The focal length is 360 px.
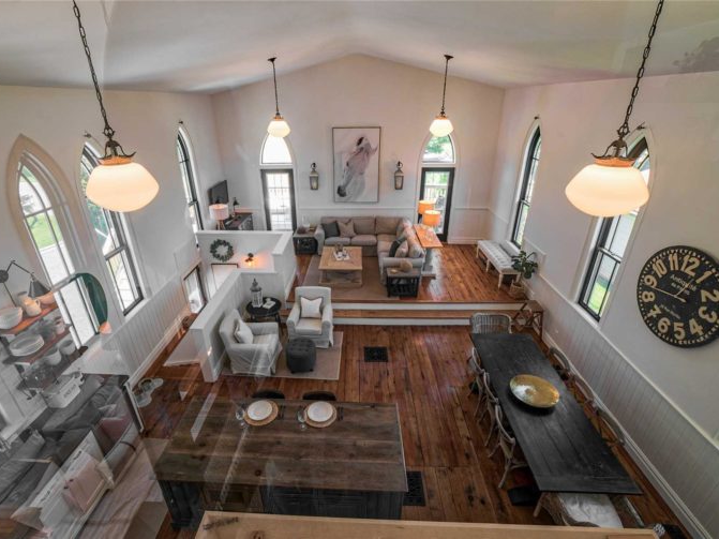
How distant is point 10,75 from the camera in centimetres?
281

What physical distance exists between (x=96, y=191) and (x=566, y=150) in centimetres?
575

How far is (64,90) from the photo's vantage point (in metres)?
3.80

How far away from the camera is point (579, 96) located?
5041 mm

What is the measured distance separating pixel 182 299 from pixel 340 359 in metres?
3.13

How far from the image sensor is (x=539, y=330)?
5.98m

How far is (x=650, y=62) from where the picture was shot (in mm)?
3089

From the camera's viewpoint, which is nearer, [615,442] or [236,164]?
[615,442]

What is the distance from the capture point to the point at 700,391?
3238 millimetres

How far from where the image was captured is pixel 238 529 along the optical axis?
134 cm

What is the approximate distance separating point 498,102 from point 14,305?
345 inches

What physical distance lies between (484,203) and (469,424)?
587 centimetres

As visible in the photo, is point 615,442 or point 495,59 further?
point 495,59

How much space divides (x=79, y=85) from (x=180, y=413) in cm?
394

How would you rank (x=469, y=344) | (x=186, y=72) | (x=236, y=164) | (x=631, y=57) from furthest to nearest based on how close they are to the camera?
1. (x=236, y=164)
2. (x=469, y=344)
3. (x=186, y=72)
4. (x=631, y=57)

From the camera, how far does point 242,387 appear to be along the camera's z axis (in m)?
4.85

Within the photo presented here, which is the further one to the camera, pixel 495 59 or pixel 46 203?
pixel 495 59

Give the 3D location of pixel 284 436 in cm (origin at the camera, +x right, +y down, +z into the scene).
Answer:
(-66, 146, 312)

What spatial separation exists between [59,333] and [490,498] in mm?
4556

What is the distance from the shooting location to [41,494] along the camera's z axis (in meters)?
2.69

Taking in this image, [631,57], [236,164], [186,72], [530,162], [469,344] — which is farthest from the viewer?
[236,164]

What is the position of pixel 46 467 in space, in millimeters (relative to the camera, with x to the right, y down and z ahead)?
(-2594, 1641, 2860)

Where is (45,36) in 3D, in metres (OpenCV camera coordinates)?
(-2.01, -1.49, 2.21)
